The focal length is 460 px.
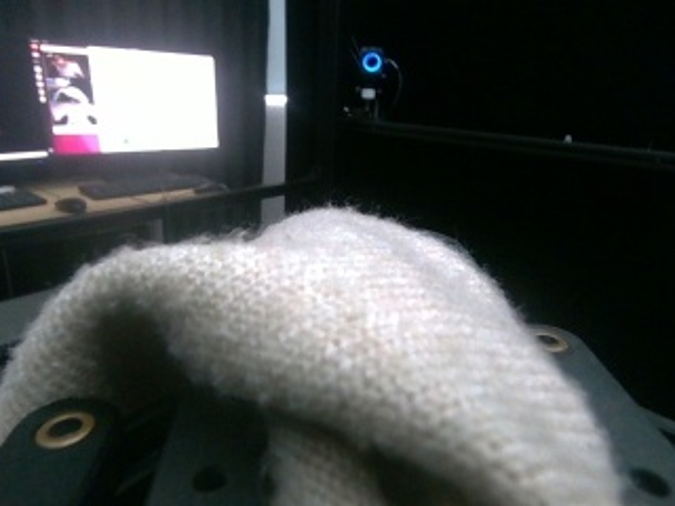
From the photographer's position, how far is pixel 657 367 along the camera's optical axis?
3.505ft

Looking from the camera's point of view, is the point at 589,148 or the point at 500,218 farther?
the point at 500,218

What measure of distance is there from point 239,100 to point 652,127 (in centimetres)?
186.7

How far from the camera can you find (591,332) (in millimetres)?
1147

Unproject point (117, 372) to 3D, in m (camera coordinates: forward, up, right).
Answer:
(0.080, -0.021, -0.039)

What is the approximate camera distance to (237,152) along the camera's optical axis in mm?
2442

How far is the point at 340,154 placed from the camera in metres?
1.504

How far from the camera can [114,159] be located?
1.544m

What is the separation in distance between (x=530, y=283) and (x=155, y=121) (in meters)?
1.323

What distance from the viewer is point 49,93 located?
1367mm

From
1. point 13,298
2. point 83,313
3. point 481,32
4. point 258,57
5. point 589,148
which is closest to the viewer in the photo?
point 83,313

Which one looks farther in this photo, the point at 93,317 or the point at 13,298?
the point at 13,298

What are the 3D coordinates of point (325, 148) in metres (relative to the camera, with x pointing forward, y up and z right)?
(1.482, 0.338, -0.039)

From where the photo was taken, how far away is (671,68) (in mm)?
1002

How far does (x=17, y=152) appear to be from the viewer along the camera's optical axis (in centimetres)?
134.3

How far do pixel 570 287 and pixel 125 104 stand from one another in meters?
1.463

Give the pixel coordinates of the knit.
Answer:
(340, 317)

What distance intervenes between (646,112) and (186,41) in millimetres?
1836
